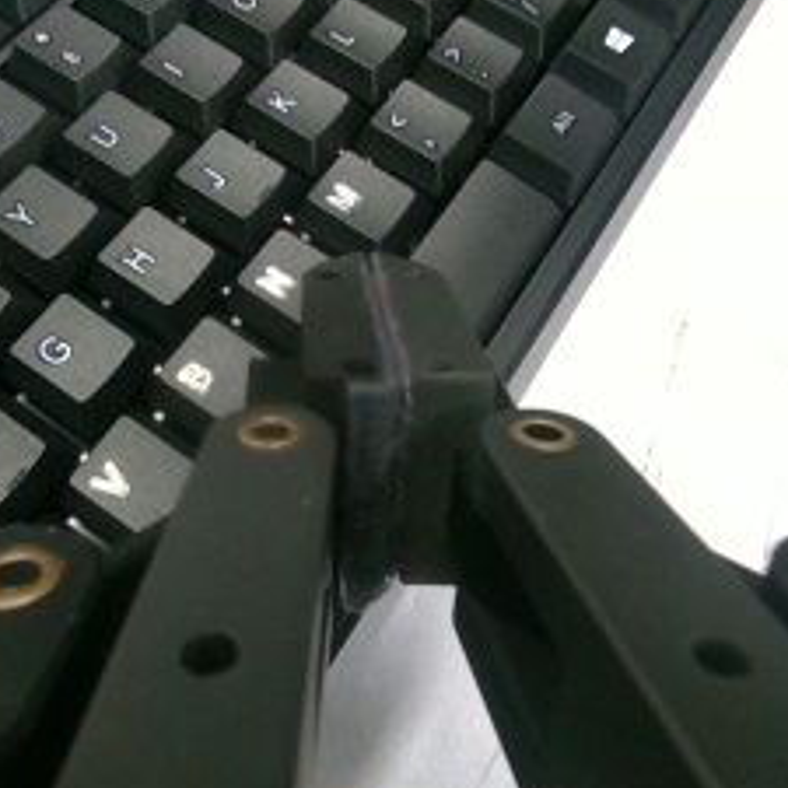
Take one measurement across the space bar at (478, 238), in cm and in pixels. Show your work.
Real size ~ 1.6 cm
Edges: (446, 214), (527, 275)
Size in the image = sqrt((527 - 446)**2 + (275 - 214)**2) = 101 px
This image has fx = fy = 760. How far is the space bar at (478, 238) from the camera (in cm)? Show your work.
Distance = focal length * real size / size in the image = 760 * 1.6 / 101 = 12.0 cm
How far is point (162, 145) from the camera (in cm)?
12.1
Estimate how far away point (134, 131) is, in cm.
12.2
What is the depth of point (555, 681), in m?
0.065
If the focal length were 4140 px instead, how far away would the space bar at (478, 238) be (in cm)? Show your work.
Distance = focal length * real size / size in the image = 4140 * 1.6 / 101 = 65.6 cm
